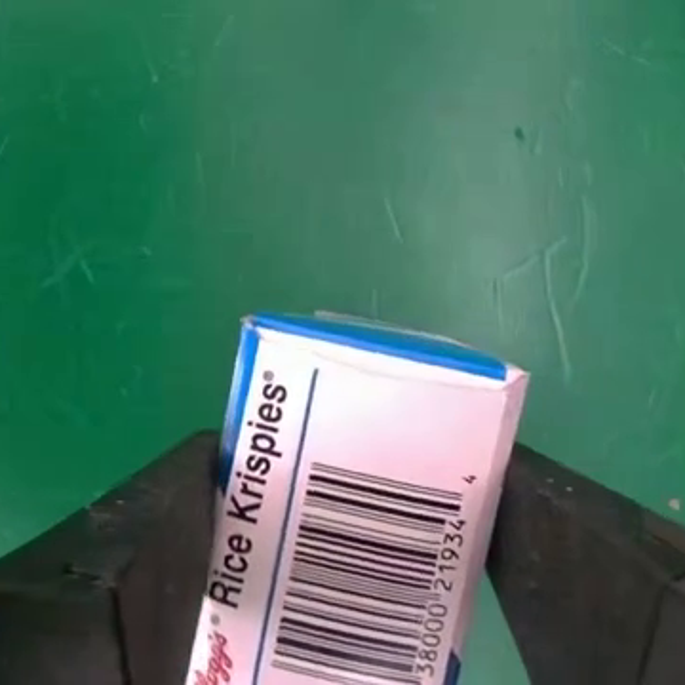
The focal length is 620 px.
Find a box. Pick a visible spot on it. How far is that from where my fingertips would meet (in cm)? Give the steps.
Where the fingertips would meet: at (346, 456), depth ≈ 11.0 cm
Box: at (366, 444), depth ≈ 8.3 cm
Forward = object depth - fingertip depth = 8.3 - 11.0 = -2.7 cm
Right of the fingertips ≈ 0.0 cm
Down from the fingertips ≈ -0.6 cm
Distance = sqrt(forward^2 + right^2 + down^2) = sqrt((-2.7)^2 + 0.0^2 + (-0.6)^2) = 2.8 cm
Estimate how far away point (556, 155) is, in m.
0.199
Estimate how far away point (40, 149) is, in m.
0.223
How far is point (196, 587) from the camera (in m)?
0.088
